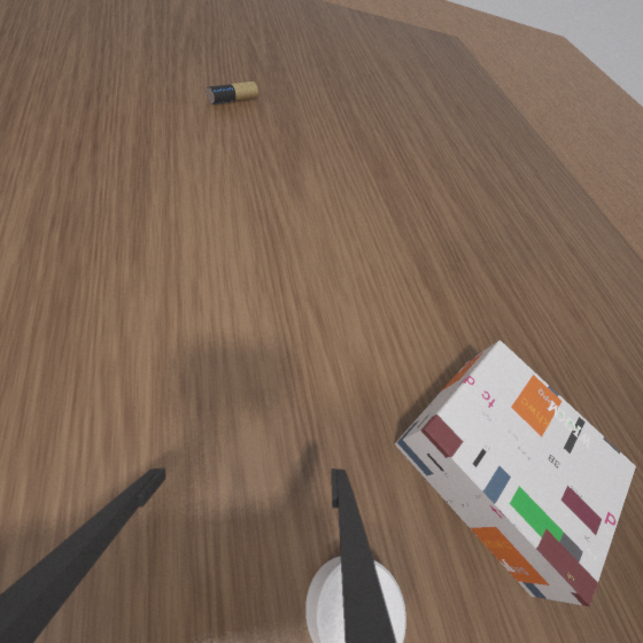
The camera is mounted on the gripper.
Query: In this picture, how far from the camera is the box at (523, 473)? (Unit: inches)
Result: 7.1
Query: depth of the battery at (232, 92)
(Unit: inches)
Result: 13.2
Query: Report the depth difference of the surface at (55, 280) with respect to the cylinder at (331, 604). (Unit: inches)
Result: 2.5
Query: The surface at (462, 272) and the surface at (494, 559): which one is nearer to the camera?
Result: surface at (494, 559)
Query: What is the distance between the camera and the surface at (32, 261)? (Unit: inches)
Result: 8.1
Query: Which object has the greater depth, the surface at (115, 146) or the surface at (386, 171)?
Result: surface at (386, 171)
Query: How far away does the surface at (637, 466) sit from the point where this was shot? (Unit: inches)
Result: 9.7
